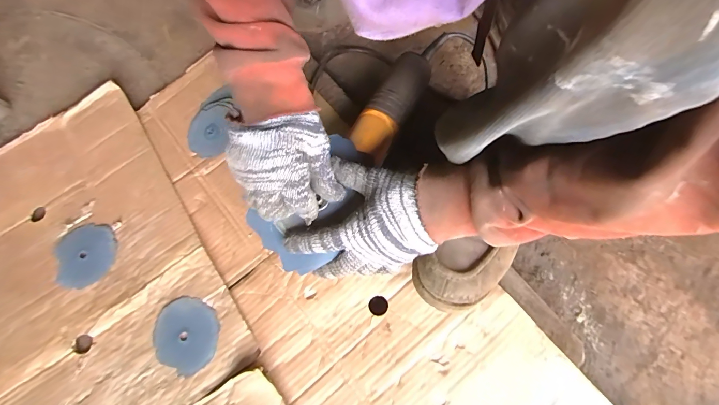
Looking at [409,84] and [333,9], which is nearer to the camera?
[409,84]

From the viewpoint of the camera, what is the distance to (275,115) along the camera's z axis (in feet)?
1.051

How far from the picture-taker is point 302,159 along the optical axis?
319mm

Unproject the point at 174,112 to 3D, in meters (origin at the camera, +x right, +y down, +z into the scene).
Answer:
(-0.290, -0.140, 0.528)

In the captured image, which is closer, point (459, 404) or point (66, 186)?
point (459, 404)

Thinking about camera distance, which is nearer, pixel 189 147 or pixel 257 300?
pixel 257 300

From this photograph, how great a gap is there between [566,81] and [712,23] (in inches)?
1.79

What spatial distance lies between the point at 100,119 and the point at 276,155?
409 millimetres

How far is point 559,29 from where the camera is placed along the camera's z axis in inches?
5.93

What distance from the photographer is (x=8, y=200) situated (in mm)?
505

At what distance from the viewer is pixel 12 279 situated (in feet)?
1.527

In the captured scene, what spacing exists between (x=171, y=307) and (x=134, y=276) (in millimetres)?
71

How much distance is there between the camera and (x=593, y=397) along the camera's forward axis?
38.4 centimetres

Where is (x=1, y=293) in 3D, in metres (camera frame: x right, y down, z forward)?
(-0.482, 0.122, 0.455)

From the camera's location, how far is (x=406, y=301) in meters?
0.432

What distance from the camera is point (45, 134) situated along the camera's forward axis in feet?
1.733

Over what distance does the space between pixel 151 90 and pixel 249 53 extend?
1.123 ft

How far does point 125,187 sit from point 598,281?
0.672 metres

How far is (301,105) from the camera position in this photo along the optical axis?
0.333 meters

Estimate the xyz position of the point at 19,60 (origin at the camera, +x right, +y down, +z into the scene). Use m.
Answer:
(-0.600, -0.250, 0.596)

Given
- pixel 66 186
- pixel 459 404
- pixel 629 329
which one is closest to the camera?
pixel 459 404

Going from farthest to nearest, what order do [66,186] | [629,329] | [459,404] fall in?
[66,186]
[629,329]
[459,404]

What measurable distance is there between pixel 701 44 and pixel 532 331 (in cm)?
38.4
